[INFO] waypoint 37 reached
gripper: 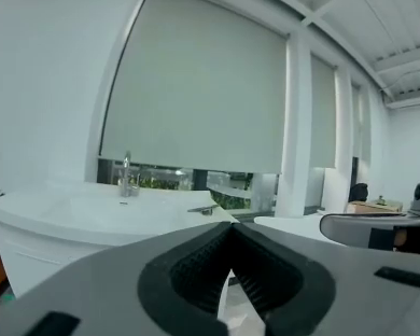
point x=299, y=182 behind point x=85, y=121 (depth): 0.6 m.
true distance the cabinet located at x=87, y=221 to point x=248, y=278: 0.9 m.
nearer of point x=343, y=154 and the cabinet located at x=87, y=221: The cabinet located at x=87, y=221.
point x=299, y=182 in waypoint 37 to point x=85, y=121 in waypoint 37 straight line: 1.7 m.
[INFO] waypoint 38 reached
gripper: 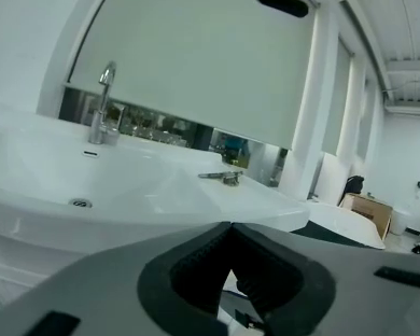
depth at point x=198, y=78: 0.8 m.
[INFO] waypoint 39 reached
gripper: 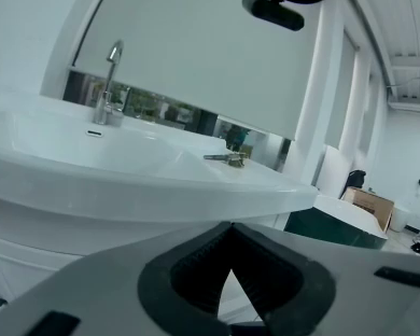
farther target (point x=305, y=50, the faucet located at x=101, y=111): Point x=305, y=50.
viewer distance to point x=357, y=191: 1.4 m.
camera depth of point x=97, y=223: 0.2 m.
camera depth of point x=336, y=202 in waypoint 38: 1.7 m.
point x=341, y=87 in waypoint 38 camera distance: 1.5 m.
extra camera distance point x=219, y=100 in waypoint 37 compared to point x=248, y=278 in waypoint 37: 1.1 m.
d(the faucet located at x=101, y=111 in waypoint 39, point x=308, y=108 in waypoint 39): 1.4 m.
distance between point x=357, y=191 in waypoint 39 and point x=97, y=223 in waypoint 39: 2.1 m.
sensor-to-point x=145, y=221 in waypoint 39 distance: 0.2 m.
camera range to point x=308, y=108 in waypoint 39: 1.1 m.
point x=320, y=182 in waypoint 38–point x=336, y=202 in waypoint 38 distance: 0.3 m.
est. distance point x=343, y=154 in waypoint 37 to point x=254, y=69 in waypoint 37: 1.6 m.
